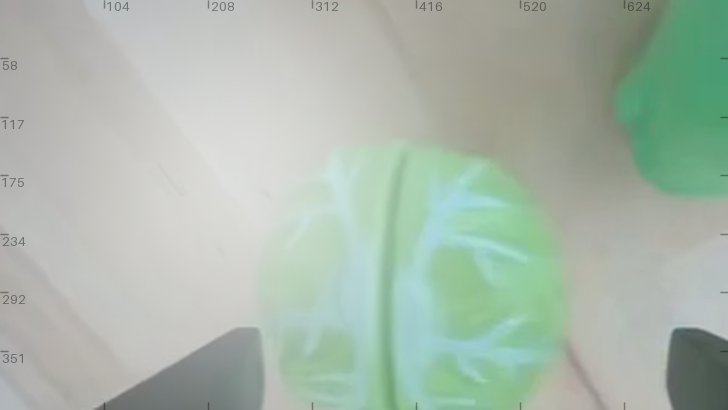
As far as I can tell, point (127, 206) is 5.7 inches from the camera.
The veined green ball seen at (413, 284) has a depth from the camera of 4.0 inches.
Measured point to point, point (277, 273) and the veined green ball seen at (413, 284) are 0.9 inches apart.
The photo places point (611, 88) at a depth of 5.1 inches.
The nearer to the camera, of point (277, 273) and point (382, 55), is point (277, 273).
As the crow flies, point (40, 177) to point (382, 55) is 2.8 inches.
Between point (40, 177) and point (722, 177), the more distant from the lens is point (40, 177).
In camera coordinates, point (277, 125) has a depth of 5.4 inches.
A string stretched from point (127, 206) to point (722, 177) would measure 4.3 inches.
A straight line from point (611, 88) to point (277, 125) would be 2.5 inches long.
